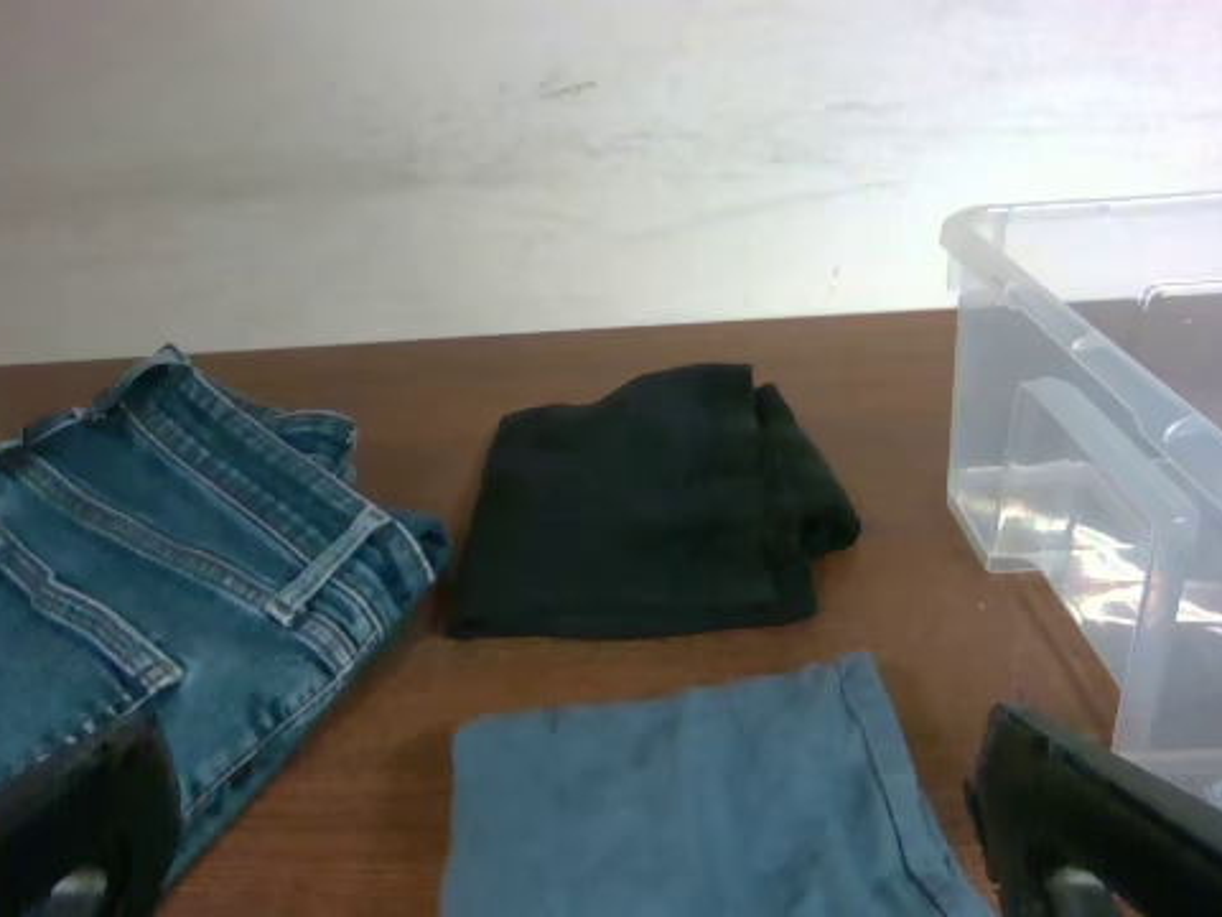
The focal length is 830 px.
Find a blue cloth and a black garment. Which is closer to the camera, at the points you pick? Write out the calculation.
Blue cloth: pixel (714, 801), depth ~ 23.6 cm
Black garment: pixel (663, 510), depth ~ 39.5 cm
Comparison: 23.6 < 39.5
Closer: blue cloth
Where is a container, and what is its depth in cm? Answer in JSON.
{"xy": [1172, 449], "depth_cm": 21.3}
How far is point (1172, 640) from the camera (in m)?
0.24
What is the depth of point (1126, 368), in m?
0.24
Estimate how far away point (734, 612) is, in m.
0.35
